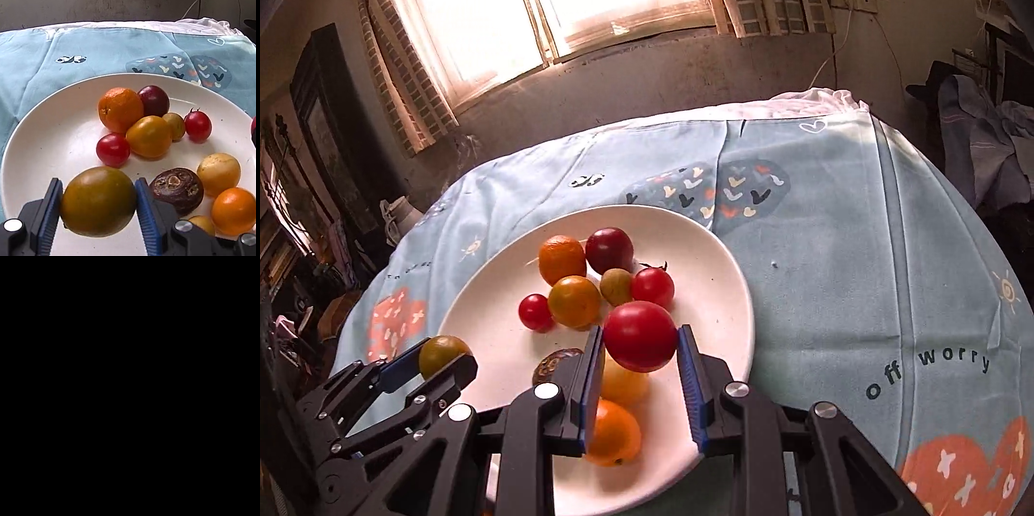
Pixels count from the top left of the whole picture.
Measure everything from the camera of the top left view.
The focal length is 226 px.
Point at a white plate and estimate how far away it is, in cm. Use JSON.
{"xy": [39, 146], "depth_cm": 20.7}
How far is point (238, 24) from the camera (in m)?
0.985
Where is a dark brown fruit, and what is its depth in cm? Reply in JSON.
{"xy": [177, 192], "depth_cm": 15.6}
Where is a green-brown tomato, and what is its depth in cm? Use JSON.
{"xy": [98, 201], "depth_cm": 10.1}
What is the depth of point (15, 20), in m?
0.867
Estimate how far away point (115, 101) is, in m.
0.214
